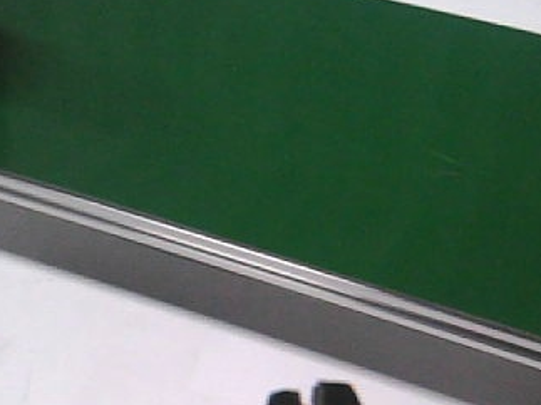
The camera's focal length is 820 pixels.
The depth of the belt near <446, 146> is 13.1 inches.
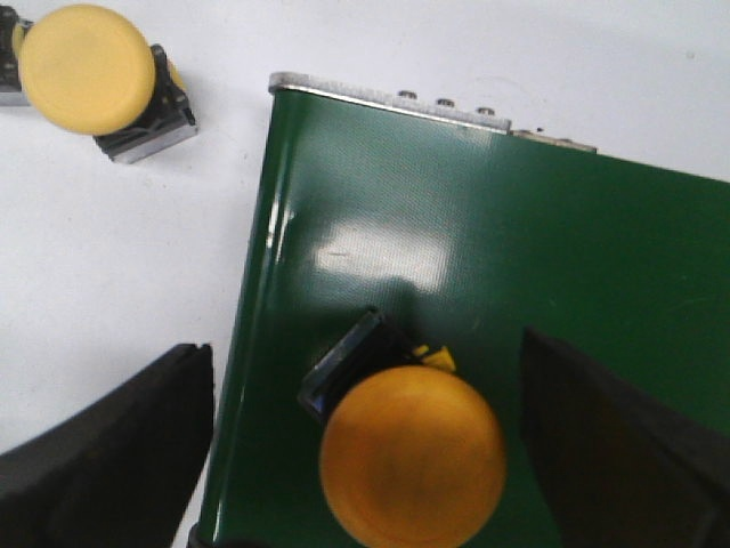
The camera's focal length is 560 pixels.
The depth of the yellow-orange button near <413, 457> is 4.8 inches.
